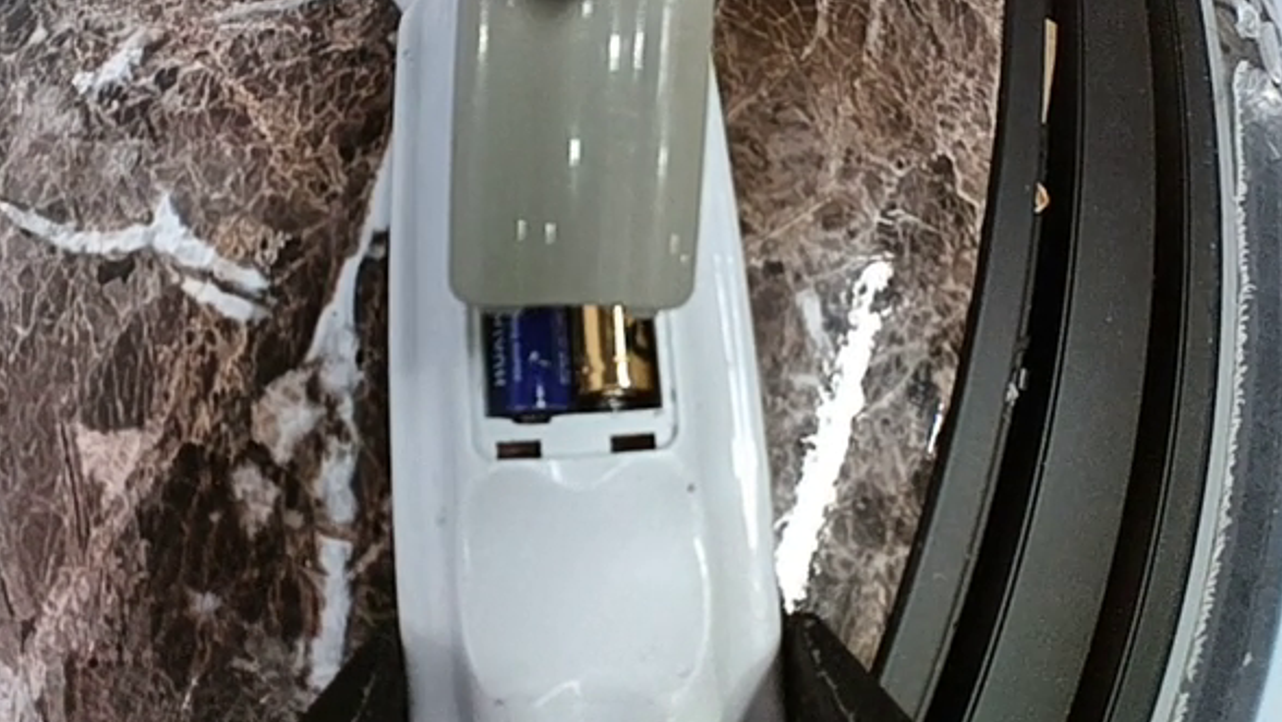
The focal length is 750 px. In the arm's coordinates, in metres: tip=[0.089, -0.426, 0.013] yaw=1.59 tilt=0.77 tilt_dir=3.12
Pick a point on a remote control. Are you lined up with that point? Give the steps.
Remote control: at (581, 585)
Going straight down, the gripper lands at: (601, 656)
Gap right in the image ≈ -0.003 m
Gap up in the image ≈ 0.012 m
Image right, in the arm's axes = (cos(yaw), sin(yaw)) = (cos(1.59), sin(1.59)) = (-0.019, 1.000)
Image up, in the arm's axes = (-sin(yaw), cos(yaw)) = (-1.000, -0.019)
Move = gap right × image right + gap up × image up = -0.003 × (-0.019, 1.000) + 0.012 × (-1.000, -0.019) = (-0.012, -0.003) m
Goal = tip + move = (0.089, -0.426) + (-0.012, -0.003) = (0.077, -0.429) m
Distance to move = √((-0.012)² + (-0.003)²) = 0.012 m
Lined up (within 0.02 m)? 0.012 < 0.02, so yes
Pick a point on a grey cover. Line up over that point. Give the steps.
Grey cover: at (570, 149)
Going straight down, the gripper lands at: (601, 656)
Gap right in the image ≈ -0.003 m
Gap up in the image ≈ 0.050 m
Image right, in the arm's axes = (cos(yaw), sin(yaw)) = (cos(1.59), sin(1.59)) = (-0.019, 1.000)
Image up, in the arm's axes = (-sin(yaw), cos(yaw)) = (-1.000, -0.019)
Move = gap right × image right + gap up × image up = -0.003 × (-0.019, 1.000) + 0.050 × (-1.000, -0.019) = (-0.050, -0.004) m
Goal = tip + move = (0.089, -0.426) + (-0.050, -0.004) = (0.039, -0.430) m
Distance to move = √((-0.050)² + (-0.004)²) = 0.050 m
Lined up before moving (within 0.02 m)? 0.050 ≥ 0.02, so no
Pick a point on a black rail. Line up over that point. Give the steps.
Black rail: at (1060, 280)
Going straight down, the gripper lands at: (601, 656)
Gap right in the image ≈ 0.084 m
Gap up in the image ≈ 0.054 m
Image right, in the arm's axes = (cos(yaw), sin(yaw)) = (cos(1.59), sin(1.59)) = (-0.019, 1.000)
Image up, in the arm's axes = (-sin(yaw), cos(yaw)) = (-1.000, -0.019)
Move = gap right × image right + gap up × image up = 0.084 × (-0.019, 1.000) + 0.054 × (-1.000, -0.019) = (-0.056, 0.083) m
Goal = tip + move = (0.089, -0.426) + (-0.056, 0.083) = (0.033, -0.343) m
Distance to move = √((-0.056)² + 0.083²) = 0.100 m
Lined up before moving (within 0.02 m)? 0.100 ≥ 0.02, so no
